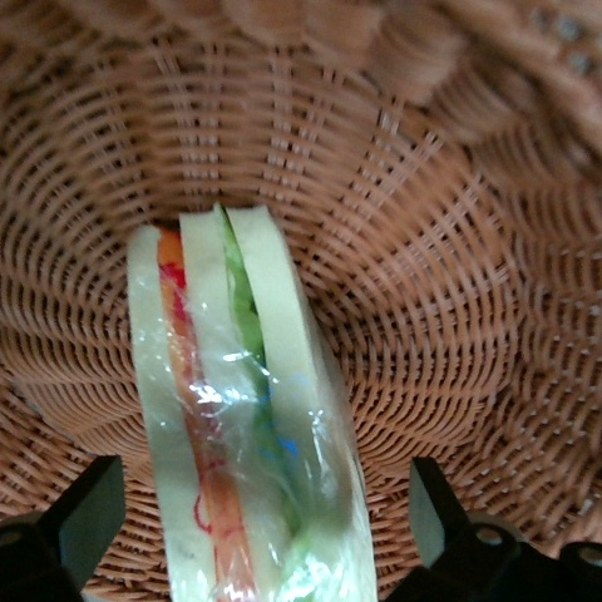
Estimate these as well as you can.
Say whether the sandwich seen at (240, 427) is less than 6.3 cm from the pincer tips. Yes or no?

yes

